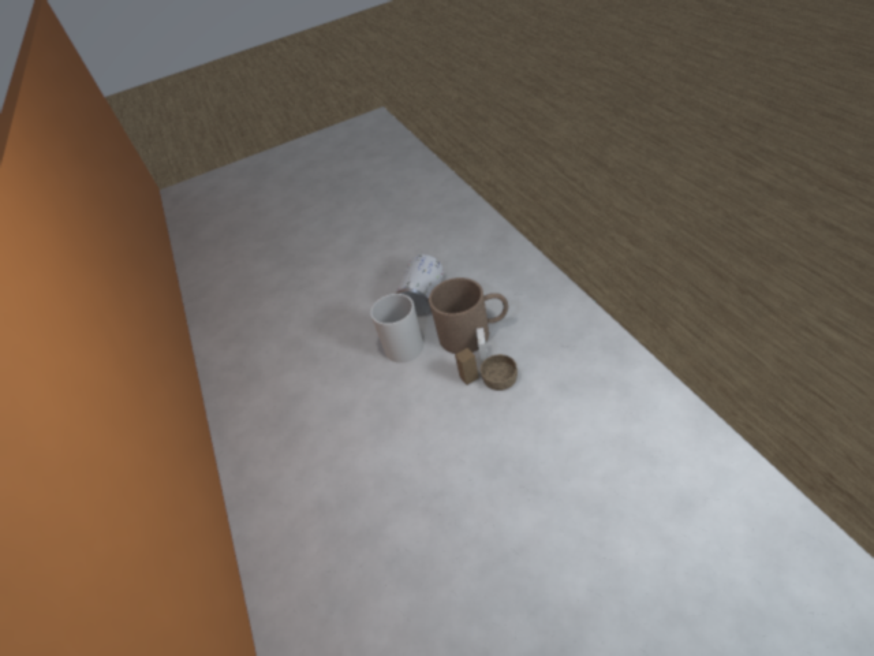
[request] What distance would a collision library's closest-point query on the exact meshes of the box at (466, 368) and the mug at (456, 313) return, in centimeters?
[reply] About 4.1 centimeters
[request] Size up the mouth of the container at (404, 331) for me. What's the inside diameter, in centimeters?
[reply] About 7.3 centimeters
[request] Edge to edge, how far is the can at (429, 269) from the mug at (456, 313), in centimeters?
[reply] About 3.5 centimeters
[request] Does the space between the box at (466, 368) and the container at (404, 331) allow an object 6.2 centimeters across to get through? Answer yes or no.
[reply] Yes
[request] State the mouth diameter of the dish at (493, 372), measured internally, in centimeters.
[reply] About 5.9 centimeters
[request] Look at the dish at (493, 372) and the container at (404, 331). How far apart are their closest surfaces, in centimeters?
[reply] About 13.0 centimeters
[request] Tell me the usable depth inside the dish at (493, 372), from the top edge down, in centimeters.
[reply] About 1.9 centimeters
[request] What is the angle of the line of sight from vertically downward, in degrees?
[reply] About 45 deg
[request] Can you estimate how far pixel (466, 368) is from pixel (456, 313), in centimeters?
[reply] About 9.5 centimeters
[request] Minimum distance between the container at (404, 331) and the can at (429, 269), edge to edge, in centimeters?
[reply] About 4.5 centimeters
